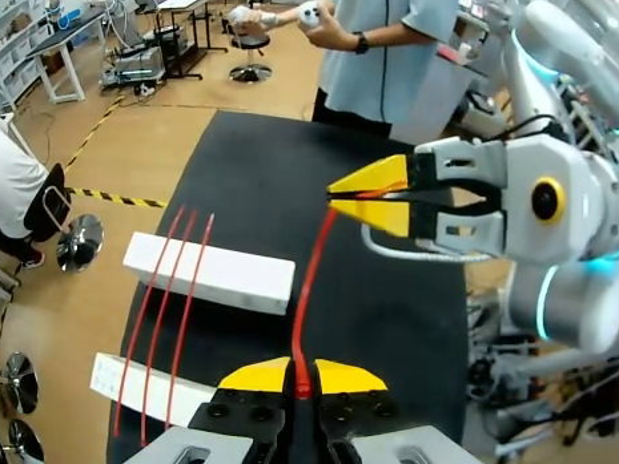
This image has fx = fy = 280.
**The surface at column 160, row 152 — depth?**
1.645 m from the camera.

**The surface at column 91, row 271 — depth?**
1.203 m from the camera.

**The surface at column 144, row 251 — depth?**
0.400 m from the camera.

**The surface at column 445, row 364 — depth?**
0.479 m from the camera.

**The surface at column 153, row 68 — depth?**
1.875 m from the camera.

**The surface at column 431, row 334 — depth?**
0.509 m from the camera.

